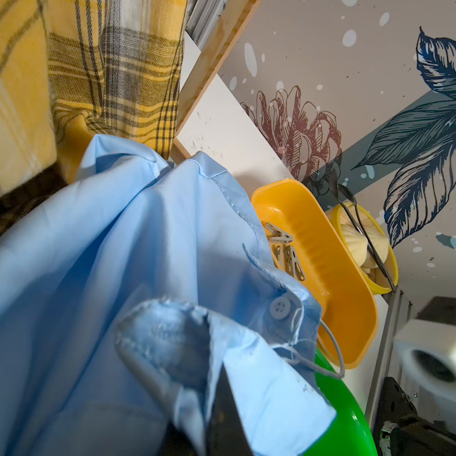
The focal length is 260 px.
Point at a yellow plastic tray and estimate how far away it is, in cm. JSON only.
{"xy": [286, 206], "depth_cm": 44.5}
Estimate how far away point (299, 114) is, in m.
0.561
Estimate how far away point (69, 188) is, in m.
0.139
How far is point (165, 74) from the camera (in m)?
0.249
